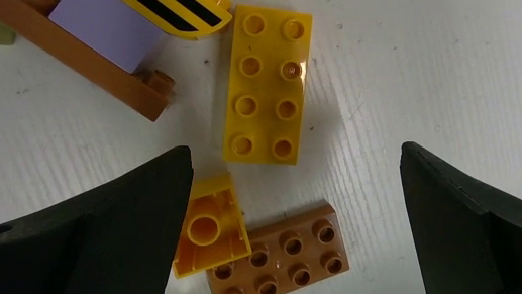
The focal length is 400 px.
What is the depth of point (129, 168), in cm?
17.1
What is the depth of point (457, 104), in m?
0.205
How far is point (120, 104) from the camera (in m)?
0.167
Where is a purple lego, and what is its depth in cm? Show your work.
Position in the image: (91, 13)
Endpoints: (93, 48), (124, 4)
Size in the image = √((124 - 93)² + (48 - 4)²) = 54 px
Actual size ≈ 1.8 cm
Depth = focal length × actual size / size in the image = 400 × 1.8 / 54 = 13.3 cm
